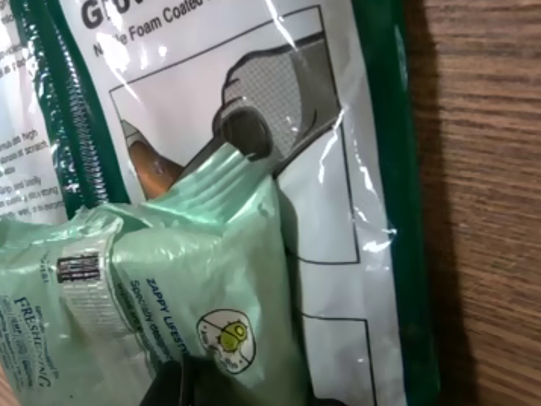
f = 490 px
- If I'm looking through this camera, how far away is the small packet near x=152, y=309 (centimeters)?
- about 9 cm
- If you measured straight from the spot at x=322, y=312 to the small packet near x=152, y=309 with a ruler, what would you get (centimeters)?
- about 3 cm
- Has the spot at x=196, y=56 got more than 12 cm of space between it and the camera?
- no
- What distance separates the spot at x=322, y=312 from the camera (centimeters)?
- about 8 cm
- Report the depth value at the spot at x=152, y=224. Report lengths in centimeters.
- about 9 cm
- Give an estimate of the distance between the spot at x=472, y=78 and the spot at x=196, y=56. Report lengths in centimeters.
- about 4 cm
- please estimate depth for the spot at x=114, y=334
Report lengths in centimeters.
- about 9 cm
